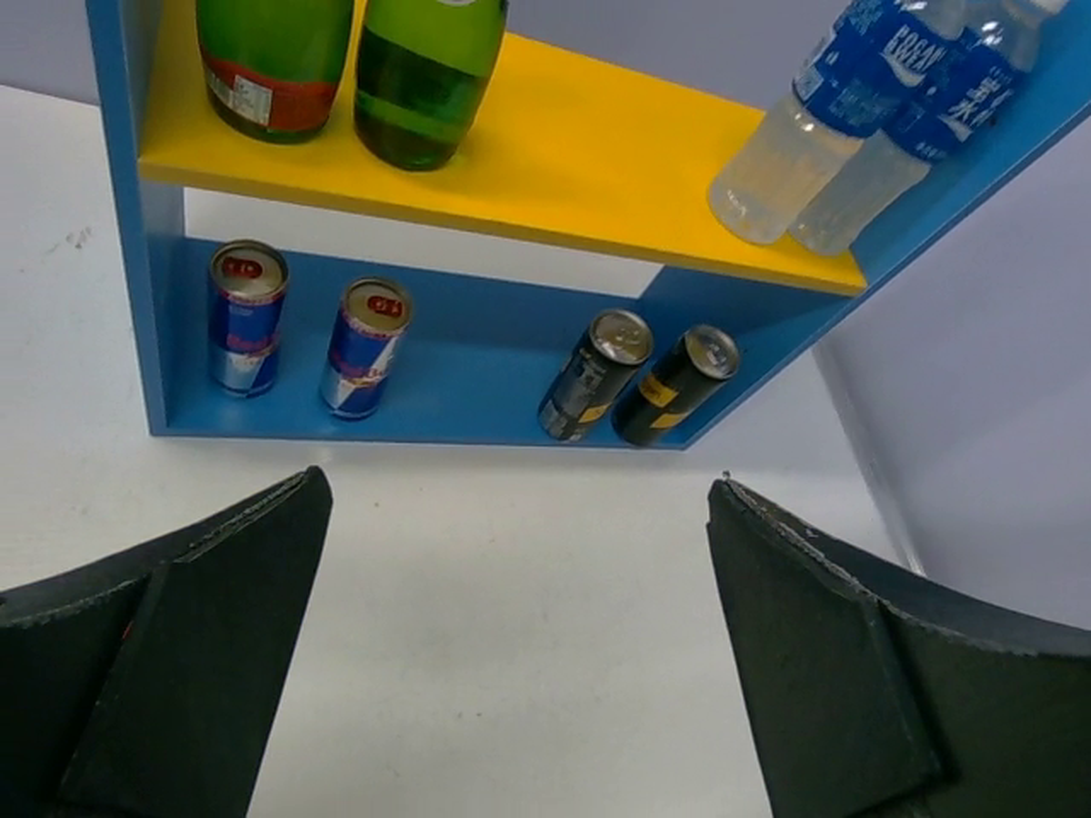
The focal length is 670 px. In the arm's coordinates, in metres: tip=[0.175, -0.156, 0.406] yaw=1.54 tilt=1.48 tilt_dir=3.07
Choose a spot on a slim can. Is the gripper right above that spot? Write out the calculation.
Slim can: at (699, 365)
Going straight down, the gripper lands at: (289, 731)
Offset right in the image: about 0.255 m
Offset up in the image: about 0.283 m
Image right, in the arm's axes = (cos(yaw), sin(yaw)) = (cos(1.54), sin(1.54)) = (0.031, 1.000)
Image up, in the arm's axes = (-sin(yaw), cos(yaw)) = (-1.000, 0.031)
Move = offset right * image right + offset up * image up = 0.255 * (0.031, 1.000) + 0.283 * (-1.000, 0.031) = (-0.275, 0.264) m
New position = tip + move = (0.175, -0.156) + (-0.275, 0.264) = (-0.100, 0.108) m
Length of the move = sqrt((-0.275)^2 + 0.264^2) = 0.381 m
Lined up (within 0.02 m)? 0.381 >= 0.02, so no
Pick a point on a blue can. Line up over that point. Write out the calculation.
Blue can: at (248, 271)
Going straight down, the gripper lands at: (289, 731)
Offset right in the image: about -0.101 m
Offset up in the image: about 0.259 m
Image right, in the arm's axes = (cos(yaw), sin(yaw)) = (cos(1.54), sin(1.54)) = (0.031, 1.000)
Image up, in the arm's axes = (-sin(yaw), cos(yaw)) = (-1.000, 0.031)
Move = offset right * image right + offset up * image up = -0.101 * (0.031, 1.000) + 0.259 * (-1.000, 0.031) = (-0.262, -0.093) m
New position = tip + move = (0.175, -0.156) + (-0.262, -0.093) = (-0.087, -0.249) m
Length of the move = sqrt((-0.262)^2 + (-0.093)^2) = 0.278 m
Lined up before moving (within 0.02 m)? 0.278 >= 0.02, so no
